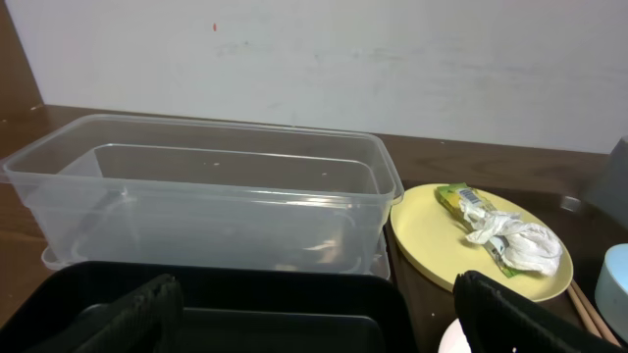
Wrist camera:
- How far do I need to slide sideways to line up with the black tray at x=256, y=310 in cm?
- 5.0 centimetres to the left
